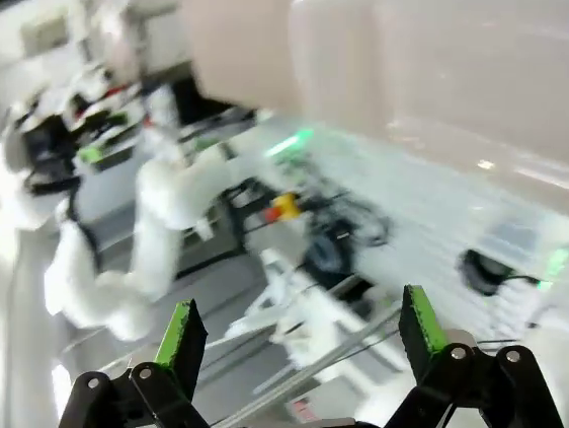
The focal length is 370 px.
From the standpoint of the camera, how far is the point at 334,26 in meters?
0.440

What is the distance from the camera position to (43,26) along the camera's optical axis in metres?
3.491

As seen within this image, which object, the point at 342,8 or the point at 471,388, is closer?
the point at 471,388

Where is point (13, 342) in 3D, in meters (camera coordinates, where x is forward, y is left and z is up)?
(2.274, 2.203, -1.033)

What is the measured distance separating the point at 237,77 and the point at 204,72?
0.204 m

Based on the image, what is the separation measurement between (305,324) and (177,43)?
222.0 cm

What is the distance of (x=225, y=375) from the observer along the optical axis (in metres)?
3.165

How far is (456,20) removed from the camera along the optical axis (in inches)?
11.50

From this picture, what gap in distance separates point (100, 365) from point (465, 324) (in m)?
3.967

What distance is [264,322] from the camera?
1167mm

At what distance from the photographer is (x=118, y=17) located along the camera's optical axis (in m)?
1.722

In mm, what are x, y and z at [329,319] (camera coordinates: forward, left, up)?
(1003, -126, -298)

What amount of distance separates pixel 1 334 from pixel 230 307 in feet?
8.114

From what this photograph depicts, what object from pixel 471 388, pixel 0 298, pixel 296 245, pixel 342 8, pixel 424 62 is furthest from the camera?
pixel 0 298

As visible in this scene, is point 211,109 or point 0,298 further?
point 0,298

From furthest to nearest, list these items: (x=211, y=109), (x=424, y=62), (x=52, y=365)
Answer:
(x=52, y=365), (x=211, y=109), (x=424, y=62)

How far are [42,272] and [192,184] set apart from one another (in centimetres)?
394.3

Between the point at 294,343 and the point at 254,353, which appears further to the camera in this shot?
the point at 254,353

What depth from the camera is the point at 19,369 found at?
2154mm

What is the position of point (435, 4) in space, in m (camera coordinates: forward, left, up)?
(0.300, -0.148, 0.207)

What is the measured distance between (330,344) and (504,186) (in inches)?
33.49

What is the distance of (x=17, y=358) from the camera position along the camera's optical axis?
2.212 meters

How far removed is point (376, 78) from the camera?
42.7cm
